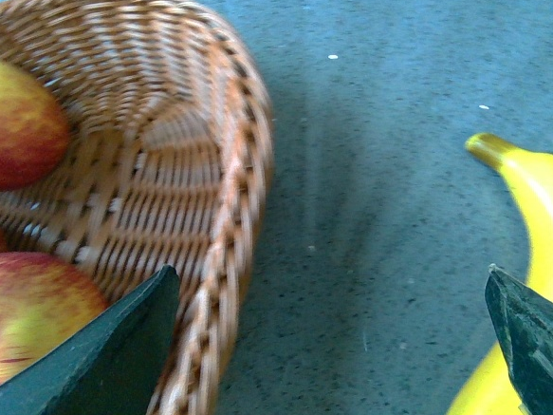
> Would telling the robot to swing its gripper leftward in the camera frame send it away from it or toward it, with respect to the apple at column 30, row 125?
toward it
> To get the apple out of the picture by the longest sideways route, do I slide it right or left?
right
